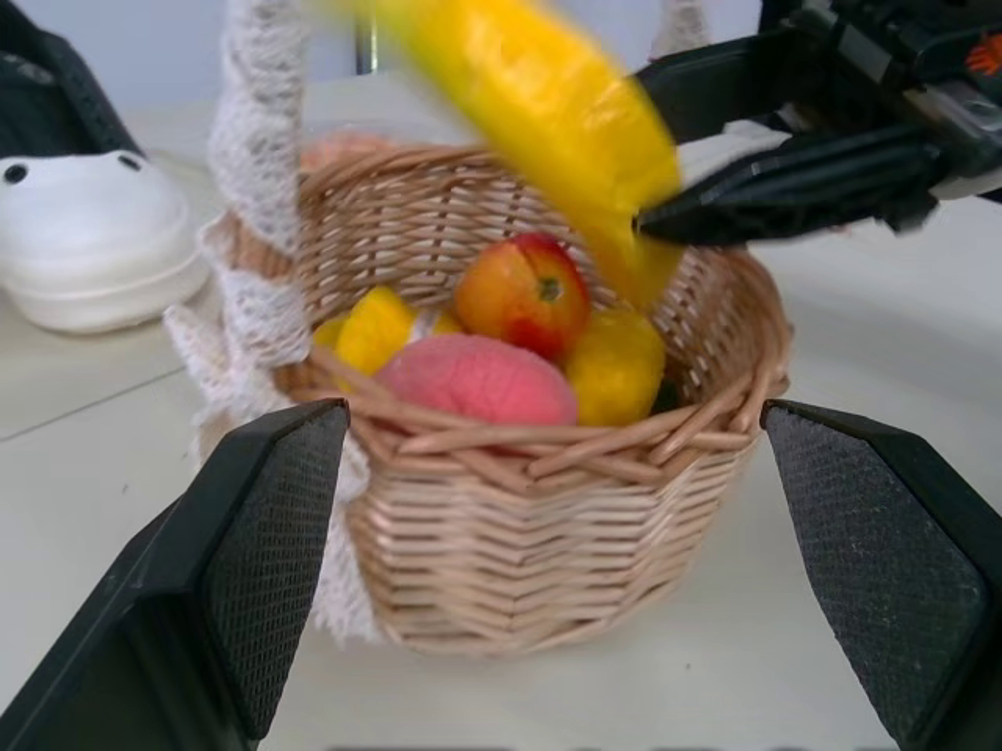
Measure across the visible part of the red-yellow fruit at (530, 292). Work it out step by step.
Real size ~ 5.1 cm
Opposite edges: (468, 270), (590, 313)
Size in the image = sqrt((590 - 468)**2 + (313 - 270)**2) = 129 px
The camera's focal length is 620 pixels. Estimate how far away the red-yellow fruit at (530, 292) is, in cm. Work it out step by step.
Depth = focal length * real size / size in the image = 620 * 5.1 / 129 = 24.5 cm
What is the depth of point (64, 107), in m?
0.359
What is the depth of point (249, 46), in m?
0.113
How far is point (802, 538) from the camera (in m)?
0.093
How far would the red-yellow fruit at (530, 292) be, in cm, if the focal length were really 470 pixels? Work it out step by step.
Depth = focal length * real size / size in the image = 470 * 5.1 / 129 = 18.6 cm
